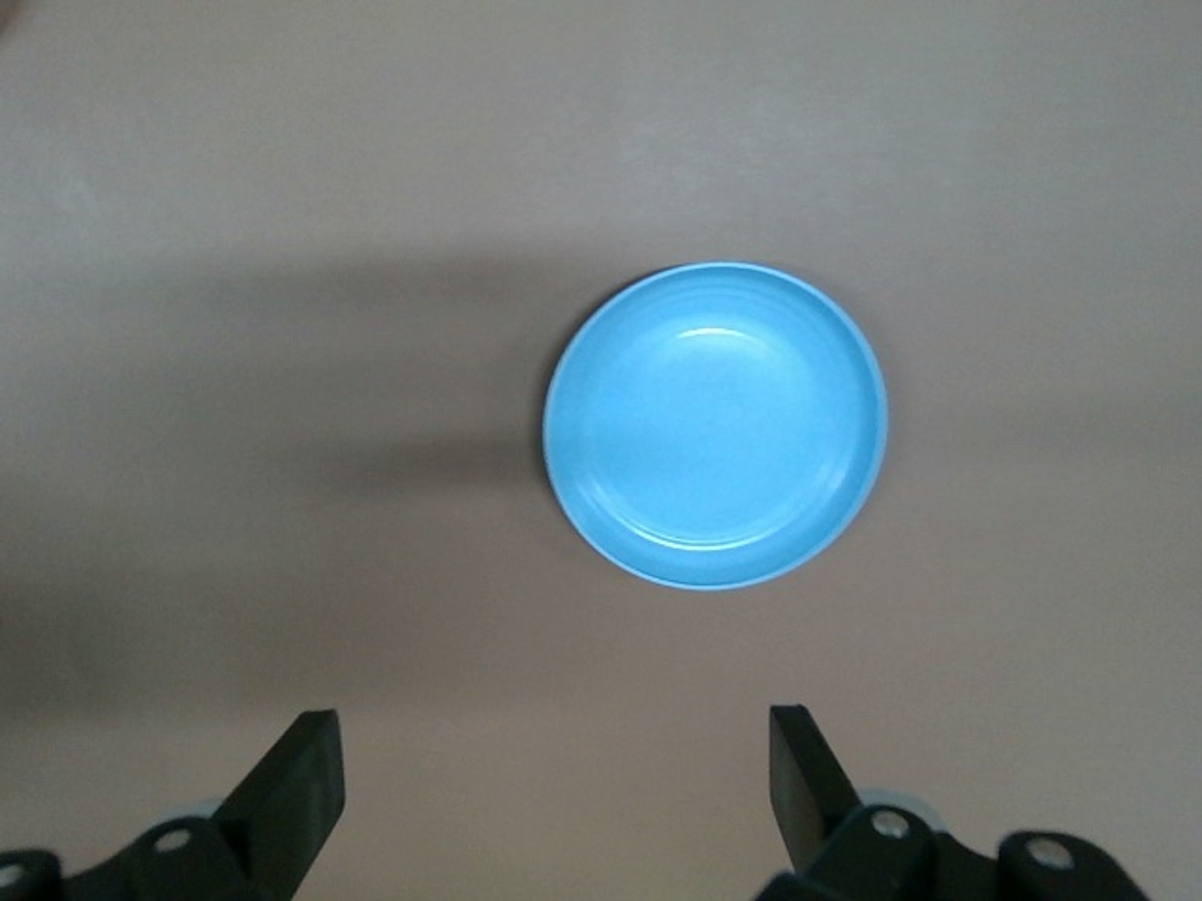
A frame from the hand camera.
From the image, the width of the blue plate at (716, 417) is estimated at 7.7 inches.
The distance between the lens and the blue plate at (716, 417) is 17.2 inches.
